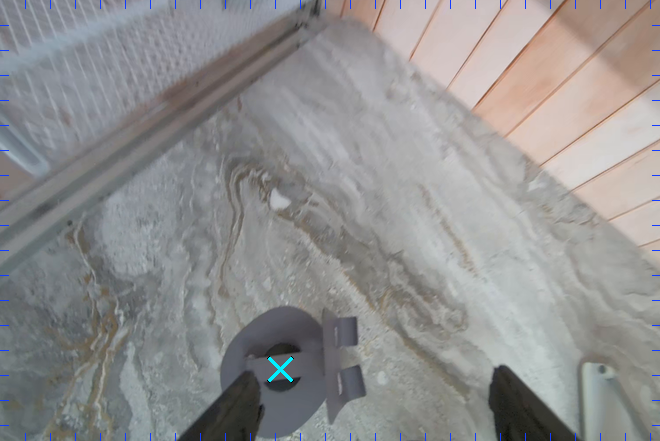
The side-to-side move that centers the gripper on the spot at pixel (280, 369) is 0.07m to the left.
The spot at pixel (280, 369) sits 0.24m from the camera.
